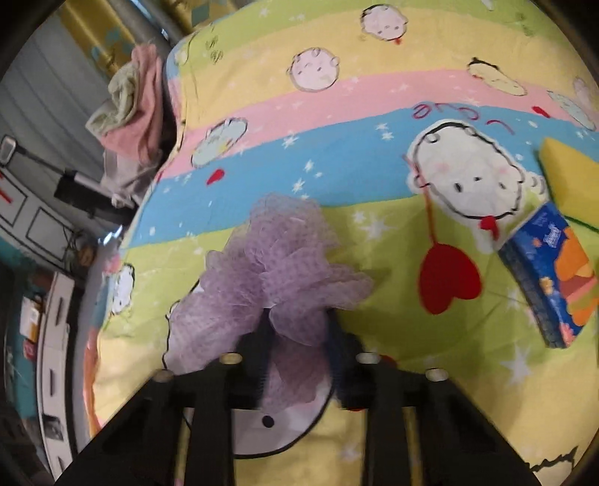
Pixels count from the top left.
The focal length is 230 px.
<question>Please compare the point at x=470, y=260 and the point at x=407, y=197 and say which is nearer to the camera.
A) the point at x=407, y=197
B) the point at x=470, y=260</question>
<answer>B</answer>
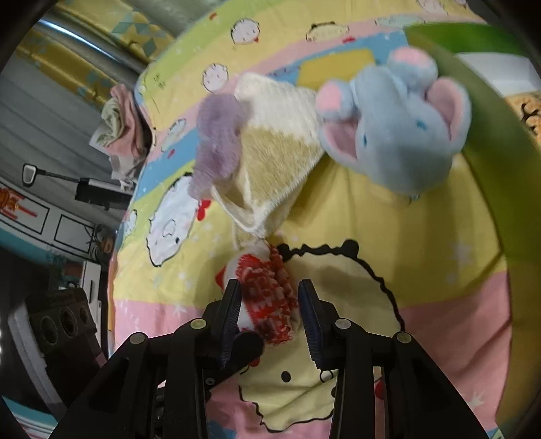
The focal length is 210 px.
<question>Please compare the point at x=290, y=133 and the point at x=333, y=376 and say which is nearer to the camera.
A) the point at x=333, y=376
B) the point at x=290, y=133</question>
<answer>A</answer>
